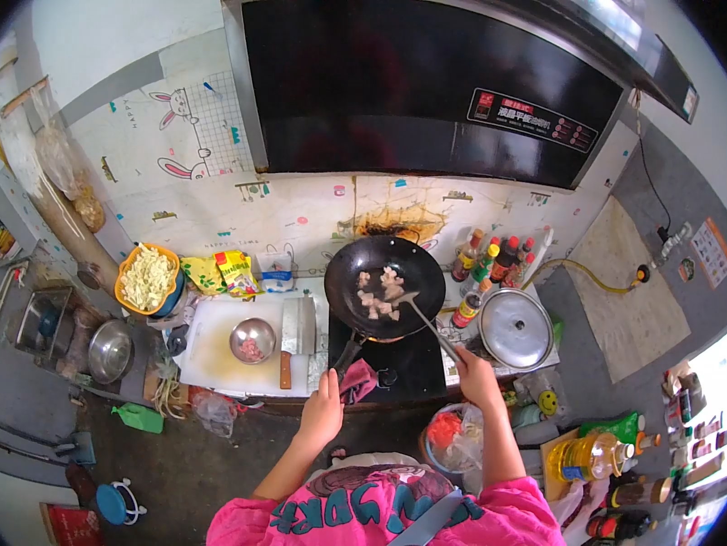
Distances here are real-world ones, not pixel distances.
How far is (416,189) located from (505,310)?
0.484 m

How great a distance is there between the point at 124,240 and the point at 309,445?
37.50 inches

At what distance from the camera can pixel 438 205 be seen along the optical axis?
787mm

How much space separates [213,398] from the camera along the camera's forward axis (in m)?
1.168

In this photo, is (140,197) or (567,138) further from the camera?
(140,197)

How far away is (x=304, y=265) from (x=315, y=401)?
1.856 ft

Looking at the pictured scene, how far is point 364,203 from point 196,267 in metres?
0.598

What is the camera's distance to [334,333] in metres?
0.798

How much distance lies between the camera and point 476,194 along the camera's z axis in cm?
75.7

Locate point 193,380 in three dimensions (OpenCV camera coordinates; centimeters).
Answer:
(-56.5, 35.1, 75.7)

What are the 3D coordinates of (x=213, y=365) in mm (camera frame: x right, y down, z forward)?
(-488, 298, 786)

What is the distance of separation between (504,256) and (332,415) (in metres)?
0.828

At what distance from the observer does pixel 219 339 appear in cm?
82.2

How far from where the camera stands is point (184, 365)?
78.1 centimetres

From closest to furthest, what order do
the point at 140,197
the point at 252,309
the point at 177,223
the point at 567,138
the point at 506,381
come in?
the point at 567,138
the point at 140,197
the point at 177,223
the point at 252,309
the point at 506,381

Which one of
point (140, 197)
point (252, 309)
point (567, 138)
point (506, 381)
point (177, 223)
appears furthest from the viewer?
point (506, 381)

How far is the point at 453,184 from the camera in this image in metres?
0.727

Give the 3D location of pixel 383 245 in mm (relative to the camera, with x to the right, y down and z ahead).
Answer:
(60, -82, 829)

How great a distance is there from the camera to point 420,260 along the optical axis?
30.75 inches

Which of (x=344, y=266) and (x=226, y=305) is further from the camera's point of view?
(x=226, y=305)

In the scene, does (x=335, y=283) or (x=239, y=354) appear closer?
(x=335, y=283)

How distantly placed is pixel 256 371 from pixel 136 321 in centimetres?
105.0

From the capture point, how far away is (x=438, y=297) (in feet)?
2.224
